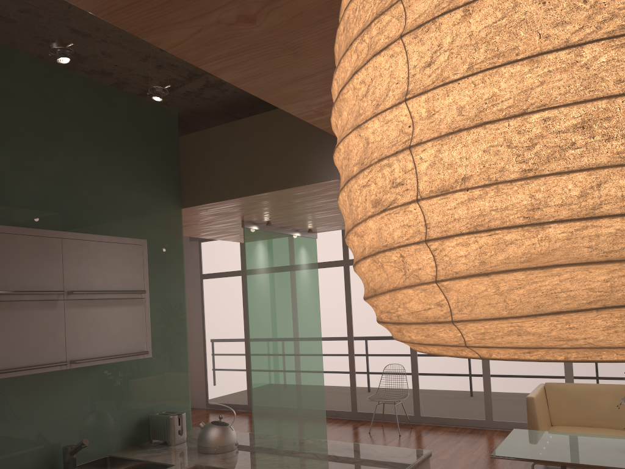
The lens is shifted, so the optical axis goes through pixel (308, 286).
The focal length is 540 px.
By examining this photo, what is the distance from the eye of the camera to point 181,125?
4.61 m

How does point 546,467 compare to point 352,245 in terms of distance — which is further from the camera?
point 546,467

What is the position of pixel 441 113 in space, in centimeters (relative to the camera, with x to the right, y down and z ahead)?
(8, -10, 32)

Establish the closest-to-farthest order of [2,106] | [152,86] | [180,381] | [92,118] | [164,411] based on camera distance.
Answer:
[152,86], [2,106], [92,118], [164,411], [180,381]

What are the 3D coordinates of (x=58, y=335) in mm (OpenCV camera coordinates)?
(-1330, 259, 2870)

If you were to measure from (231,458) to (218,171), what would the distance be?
6.79 ft

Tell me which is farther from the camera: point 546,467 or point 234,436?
point 546,467

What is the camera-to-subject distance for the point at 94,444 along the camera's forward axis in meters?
3.45

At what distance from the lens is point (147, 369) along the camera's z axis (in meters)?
3.85

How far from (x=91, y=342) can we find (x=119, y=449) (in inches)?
38.0

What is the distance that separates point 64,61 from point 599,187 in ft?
8.64

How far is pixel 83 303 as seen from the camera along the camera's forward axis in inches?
119

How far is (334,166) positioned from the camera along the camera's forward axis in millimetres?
3542

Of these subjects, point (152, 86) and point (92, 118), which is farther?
point (92, 118)

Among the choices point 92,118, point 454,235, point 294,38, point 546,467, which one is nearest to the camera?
point 454,235

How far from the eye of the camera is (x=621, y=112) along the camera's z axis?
0.86 ft

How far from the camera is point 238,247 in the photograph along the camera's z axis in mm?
9574

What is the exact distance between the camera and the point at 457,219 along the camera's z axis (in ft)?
1.04

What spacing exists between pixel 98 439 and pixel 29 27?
2462mm

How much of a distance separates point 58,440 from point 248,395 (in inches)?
248

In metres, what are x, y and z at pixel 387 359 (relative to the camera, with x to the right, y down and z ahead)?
(1.18, 1.10, 8.08)

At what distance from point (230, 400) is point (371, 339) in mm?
3030

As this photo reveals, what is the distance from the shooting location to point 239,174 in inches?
156
